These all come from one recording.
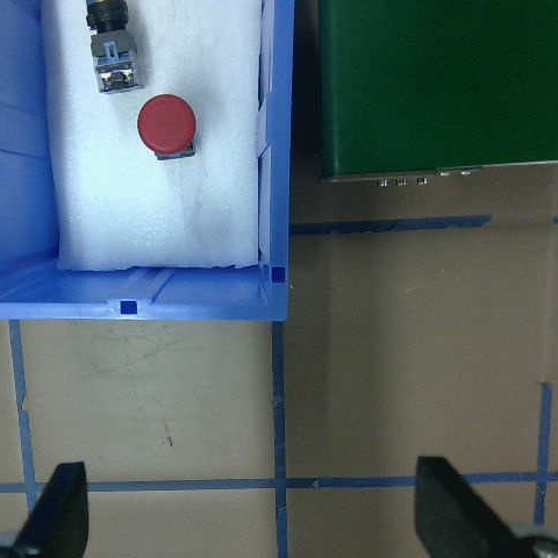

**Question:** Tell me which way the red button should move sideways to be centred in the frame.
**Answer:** right

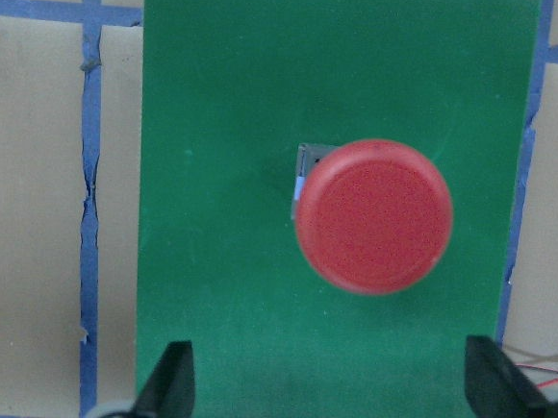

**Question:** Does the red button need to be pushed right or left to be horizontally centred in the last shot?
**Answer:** left

